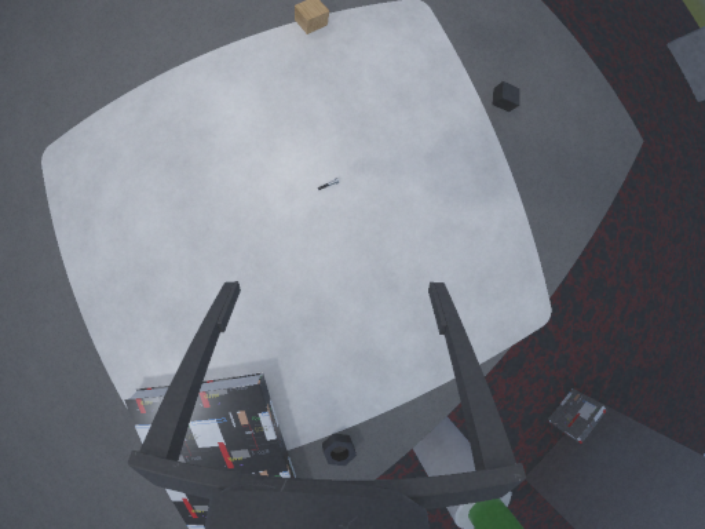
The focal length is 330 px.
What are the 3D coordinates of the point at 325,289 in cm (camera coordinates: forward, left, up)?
(31.8, 2.6, -2.5)

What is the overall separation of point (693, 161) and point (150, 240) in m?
2.816

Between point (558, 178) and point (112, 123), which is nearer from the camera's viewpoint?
point (112, 123)

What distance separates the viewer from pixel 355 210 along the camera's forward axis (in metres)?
0.318

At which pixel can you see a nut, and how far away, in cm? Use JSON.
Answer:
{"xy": [339, 456], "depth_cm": 32.2}

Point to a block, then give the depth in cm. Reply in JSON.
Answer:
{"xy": [506, 97], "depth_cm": 31.1}

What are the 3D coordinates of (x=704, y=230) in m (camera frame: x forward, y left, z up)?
(1.362, -2.461, 0.236)

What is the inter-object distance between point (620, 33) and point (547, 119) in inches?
78.82

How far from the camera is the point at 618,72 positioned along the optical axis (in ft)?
3.844

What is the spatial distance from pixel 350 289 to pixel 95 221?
0.937ft

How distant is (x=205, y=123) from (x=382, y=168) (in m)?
0.186

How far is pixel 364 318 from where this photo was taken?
0.325 metres

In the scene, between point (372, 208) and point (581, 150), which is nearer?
point (372, 208)

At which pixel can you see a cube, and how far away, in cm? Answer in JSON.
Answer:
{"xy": [311, 15], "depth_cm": 27.3}

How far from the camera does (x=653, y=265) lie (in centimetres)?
125.3

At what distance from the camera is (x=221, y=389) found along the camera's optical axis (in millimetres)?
280

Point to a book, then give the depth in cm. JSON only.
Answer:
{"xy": [222, 434], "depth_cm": 28.1}

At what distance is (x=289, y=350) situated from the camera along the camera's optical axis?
1.038 ft

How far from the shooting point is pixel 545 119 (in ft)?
1.137

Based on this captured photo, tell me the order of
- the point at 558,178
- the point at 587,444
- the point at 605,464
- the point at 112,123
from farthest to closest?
the point at 587,444, the point at 605,464, the point at 558,178, the point at 112,123

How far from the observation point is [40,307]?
0.271 m
